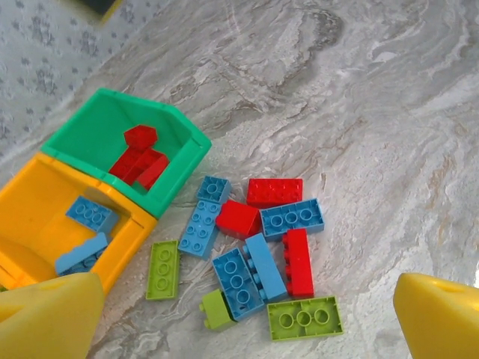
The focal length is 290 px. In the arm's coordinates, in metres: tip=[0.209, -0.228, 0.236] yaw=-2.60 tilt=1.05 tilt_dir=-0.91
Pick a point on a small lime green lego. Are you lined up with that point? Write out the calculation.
Small lime green lego: pixel (218, 321)
Spot straight below the gripper: (296, 345)
Error right in the picture ≈ -0.067 m
Error up in the picture ≈ 0.018 m
Picture right, in the arm's axes = (cos(yaw), sin(yaw)) = (cos(-2.60), sin(-2.60)) = (-0.857, -0.516)
Picture up, in the arm's axes = (-sin(yaw), cos(yaw)) = (0.516, -0.857)
Move = error right × picture right + error up × picture up = -0.067 × (-0.857, -0.516) + 0.018 × (0.516, -0.857) = (0.067, 0.019) m
Target = tip + move = (0.209, -0.228) + (0.067, 0.019) = (0.276, -0.209) m
Distance to move = √(0.067² + 0.019²) = 0.070 m
Lined up (within 0.02 m)? 0.070 ≥ 0.02, so no
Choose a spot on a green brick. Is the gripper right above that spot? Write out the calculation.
Green brick: pixel (307, 318)
Spot straight below the gripper: (296, 345)
Error right in the picture ≈ 0.012 m
Error up in the picture ≈ 0.021 m
Picture right, in the arm's axes = (cos(yaw), sin(yaw)) = (cos(-2.60), sin(-2.60)) = (-0.857, -0.516)
Picture up, in the arm's axes = (-sin(yaw), cos(yaw)) = (0.516, -0.857)
Move = error right × picture right + error up × picture up = 0.012 × (-0.857, -0.516) + 0.021 × (0.516, -0.857) = (0.001, -0.024) m
Target = tip + move = (0.209, -0.228) + (0.001, -0.024) = (0.210, -0.252) m
Distance to move = √(0.001² + (-0.024)²) = 0.024 m
Lined up (within 0.02 m)? 0.024 ≥ 0.02, so no
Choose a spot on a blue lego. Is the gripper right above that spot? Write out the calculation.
Blue lego: pixel (245, 301)
Spot straight below the gripper: (296, 345)
Error right in the picture ≈ -0.044 m
Error up in the picture ≈ 0.037 m
Picture right, in the arm's axes = (cos(yaw), sin(yaw)) = (cos(-2.60), sin(-2.60)) = (-0.857, -0.516)
Picture up, in the arm's axes = (-sin(yaw), cos(yaw)) = (0.516, -0.857)
Move = error right × picture right + error up × picture up = -0.044 × (-0.857, -0.516) + 0.037 × (0.516, -0.857) = (0.057, -0.009) m
Target = tip + move = (0.209, -0.228) + (0.057, -0.009) = (0.266, -0.237) m
Distance to move = √(0.057² + (-0.009)²) = 0.058 m
Lined up (within 0.02 m)? 0.058 ≥ 0.02, so no
